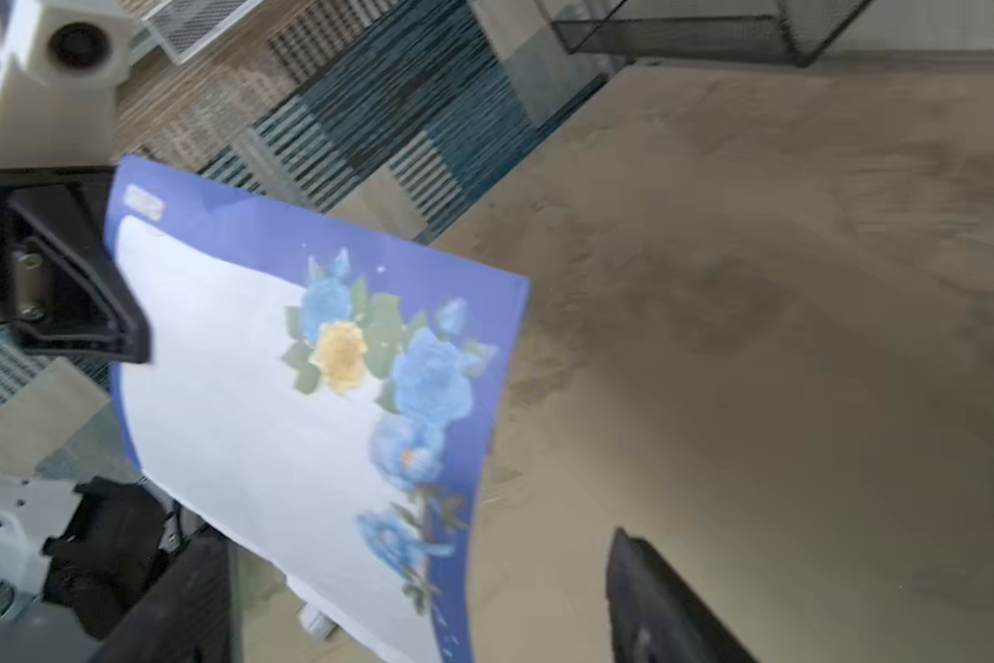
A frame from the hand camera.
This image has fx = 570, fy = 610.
camera depth of the paper located at (307, 405) (centimetres) = 15.8
sideways offset of the paper located at (307, 405) from fingertips (centimetres) = 2.9 to the left
